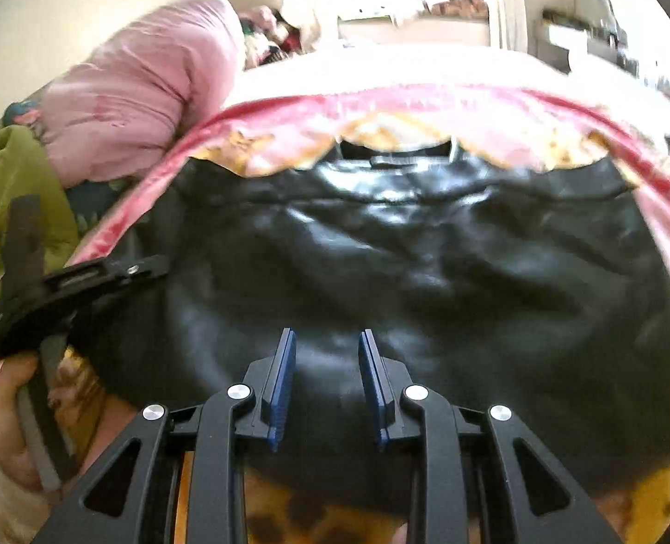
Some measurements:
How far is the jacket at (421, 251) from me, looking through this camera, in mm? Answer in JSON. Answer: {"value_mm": 156}
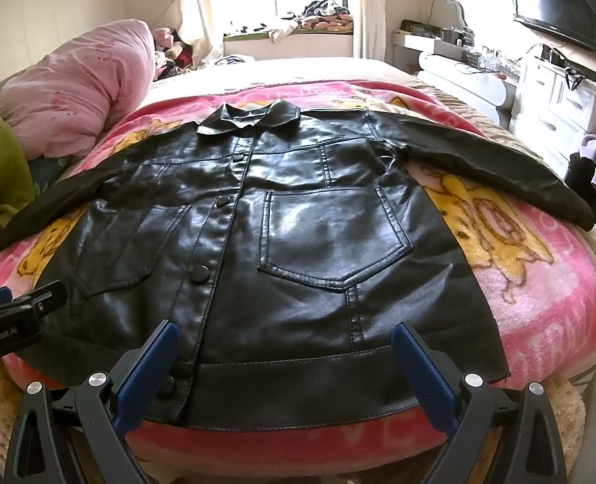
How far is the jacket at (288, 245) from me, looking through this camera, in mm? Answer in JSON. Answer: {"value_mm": 225}
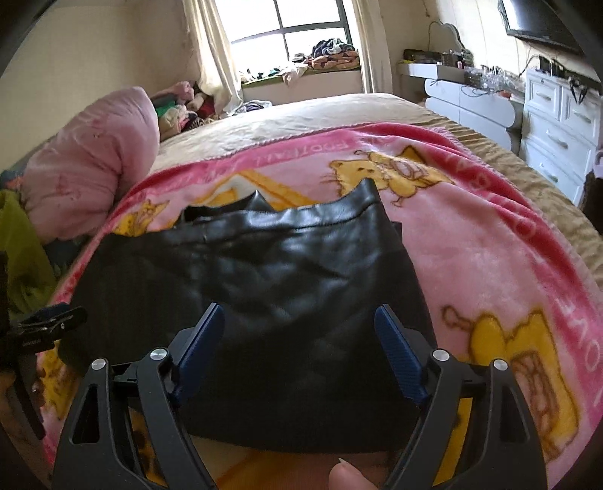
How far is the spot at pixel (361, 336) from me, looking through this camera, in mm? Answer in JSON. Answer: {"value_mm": 141}
